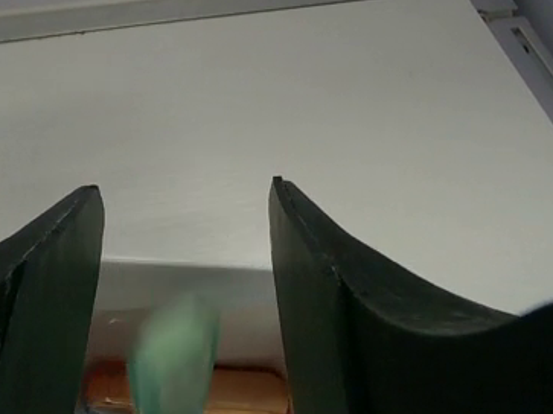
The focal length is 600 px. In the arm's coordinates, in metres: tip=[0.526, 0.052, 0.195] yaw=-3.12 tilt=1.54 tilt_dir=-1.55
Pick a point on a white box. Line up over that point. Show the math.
White box: pixel (174, 289)
Where the gripper would land: (177, 268)
Offset right in the image ≈ -0.001 m
Offset up in the image ≈ -0.003 m
Image right, in the arm's axes = (cos(yaw), sin(yaw)) = (cos(-3.12), sin(-3.12)) = (-1.000, -0.022)
Image up, in the arm's axes = (-sin(yaw), cos(yaw)) = (0.022, -1.000)
Move = offset right × image right + offset up × image up = -0.001 × (-1.000, -0.022) + (-0.003) × (0.022, -1.000) = (0.001, 0.003) m
Goal = tip + move = (0.526, 0.052) + (0.001, 0.003) = (0.527, 0.055) m
Length of the move = √(0.001² + 0.003²) = 0.003 m
Already lined up (within 0.02 m)? 0.003 < 0.02, so yes
